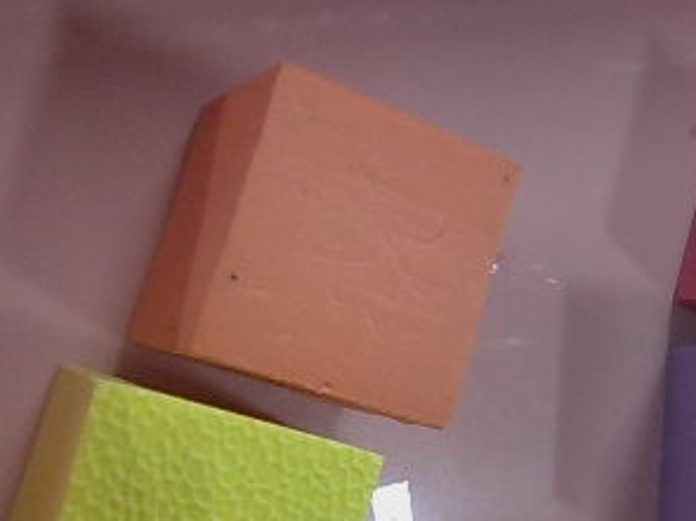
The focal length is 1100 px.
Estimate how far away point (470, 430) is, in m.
0.309
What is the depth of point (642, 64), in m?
0.343
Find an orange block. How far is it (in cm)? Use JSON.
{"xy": [336, 225], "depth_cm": 22.8}
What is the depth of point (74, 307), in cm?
26.0
